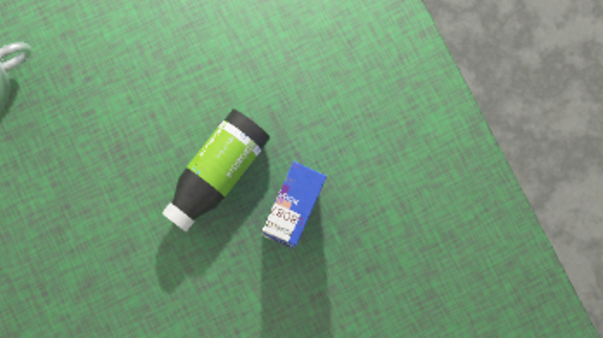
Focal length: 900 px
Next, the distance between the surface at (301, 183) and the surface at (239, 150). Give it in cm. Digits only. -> 9.5
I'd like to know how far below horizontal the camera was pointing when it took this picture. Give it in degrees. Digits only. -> 83
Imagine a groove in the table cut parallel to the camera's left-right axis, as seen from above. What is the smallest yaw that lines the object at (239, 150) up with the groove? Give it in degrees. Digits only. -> 53
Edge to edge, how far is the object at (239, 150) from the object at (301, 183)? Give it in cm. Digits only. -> 3.5
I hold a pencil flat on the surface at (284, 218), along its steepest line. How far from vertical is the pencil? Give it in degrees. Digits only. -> 90
